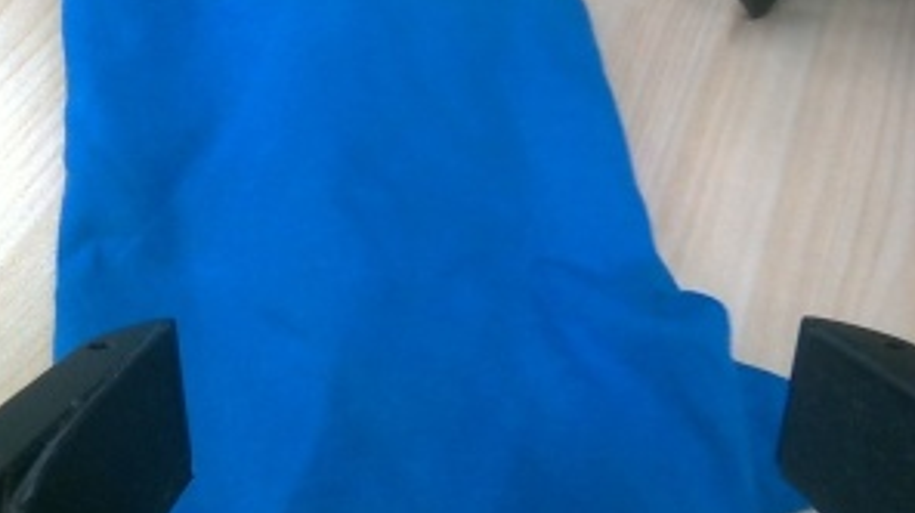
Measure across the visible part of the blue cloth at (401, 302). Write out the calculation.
True size ≈ 15.0 cm
Opposite edges: (60, 302), (712, 302)
Apparent size = 712 - 60 = 652 px
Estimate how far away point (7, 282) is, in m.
0.17
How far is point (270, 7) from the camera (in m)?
0.19
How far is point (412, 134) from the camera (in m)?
0.17
